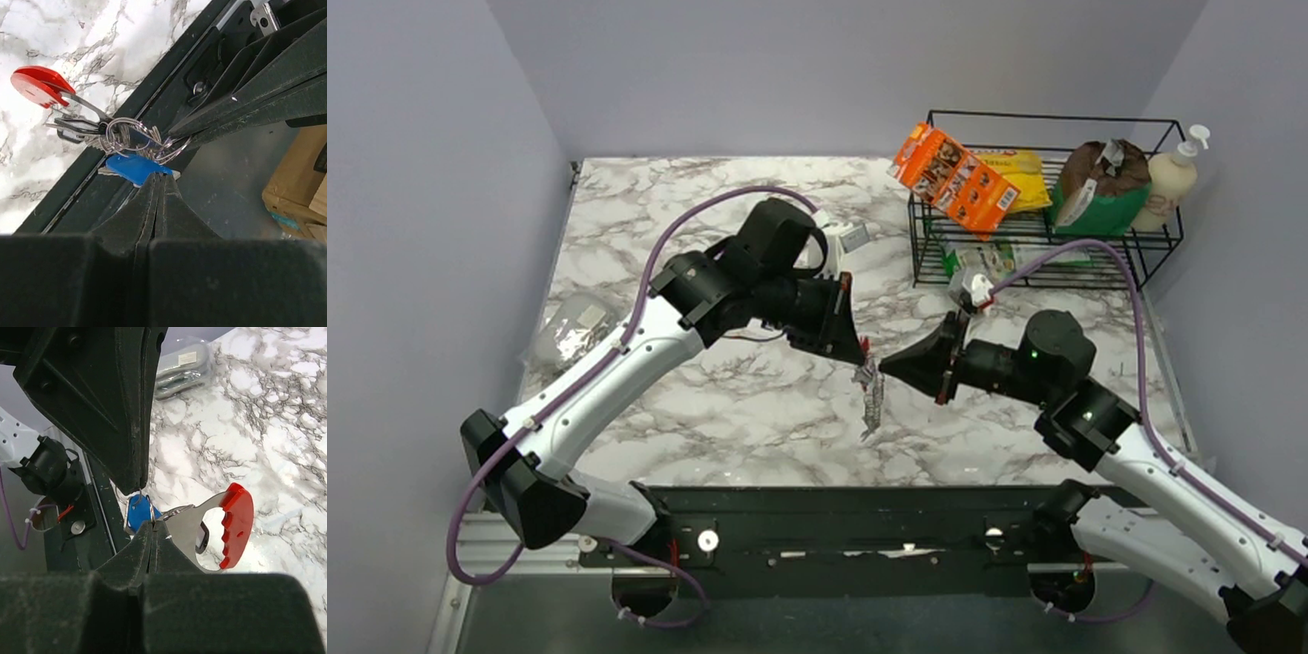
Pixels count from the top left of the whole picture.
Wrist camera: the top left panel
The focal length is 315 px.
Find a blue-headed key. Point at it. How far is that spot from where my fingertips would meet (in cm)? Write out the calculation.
Where the fingertips would meet: pixel (161, 178), depth: about 14.9 cm
Blue-headed key: pixel (130, 169), depth: about 16.6 cm
Ahead = object depth - fingertip depth = 16.6 - 14.9 = 1.7 cm
Right of the fingertips: about -1.7 cm
Down from the fingertips: about -0.2 cm
Straight-line distance = sqrt(ahead^2 + right^2 + down^2) = sqrt(1.7^2 + (-1.7)^2 + (-0.2)^2) = 2.4 cm
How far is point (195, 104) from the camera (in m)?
0.507
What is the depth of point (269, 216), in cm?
71.7
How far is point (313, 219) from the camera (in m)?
0.567
